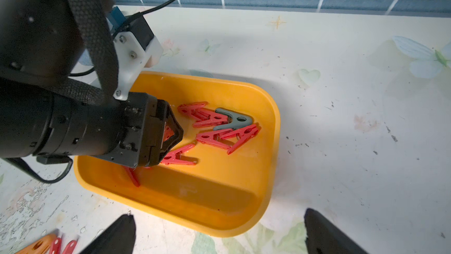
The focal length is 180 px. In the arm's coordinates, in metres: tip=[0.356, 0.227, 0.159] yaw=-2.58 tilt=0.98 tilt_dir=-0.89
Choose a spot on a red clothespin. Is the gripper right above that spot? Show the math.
Red clothespin: pixel (246, 133)
Spot straight below the gripper: (235, 222)
Offset right in the image ~ 0.022 m
Offset up in the image ~ 0.107 m
Image right, in the arm's axes = (cos(yaw), sin(yaw)) = (cos(-2.58), sin(-2.58)) = (-0.846, -0.533)
Image up, in the arm's axes = (-sin(yaw), cos(yaw)) = (0.533, -0.846)
Move = offset right * image right + offset up * image up = 0.022 * (-0.846, -0.533) + 0.107 * (0.533, -0.846) = (0.038, -0.102) m
New position = tip + move = (0.356, 0.227) + (0.038, -0.102) = (0.394, 0.125) m
Length of the move = sqrt(0.038**2 + (-0.102)**2) = 0.109 m
Lined up (within 0.02 m)? 0.109 >= 0.02, so no
